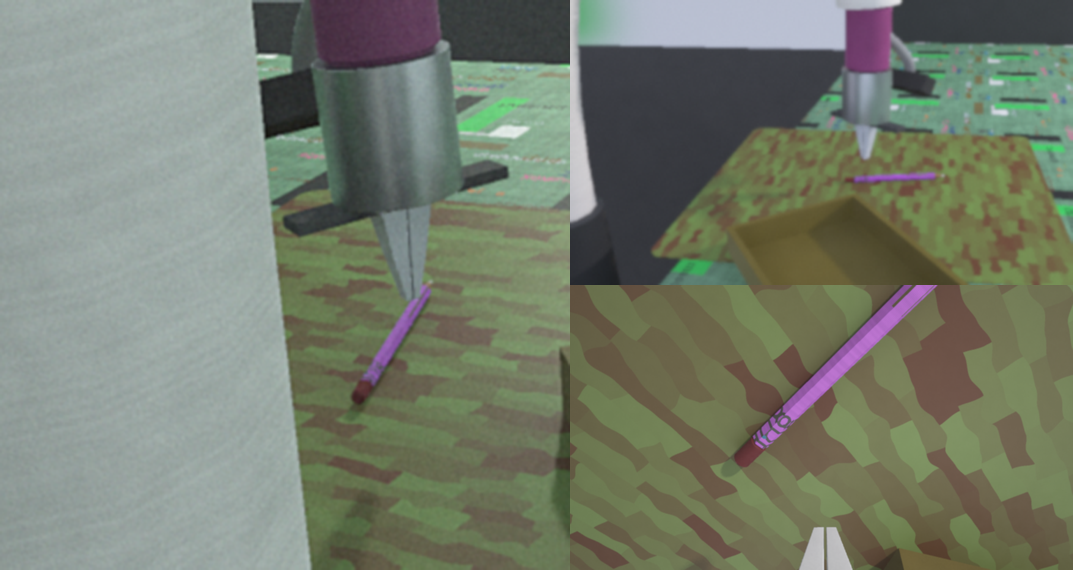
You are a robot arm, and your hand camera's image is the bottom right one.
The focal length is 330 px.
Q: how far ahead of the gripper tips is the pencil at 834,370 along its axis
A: 3.5 cm
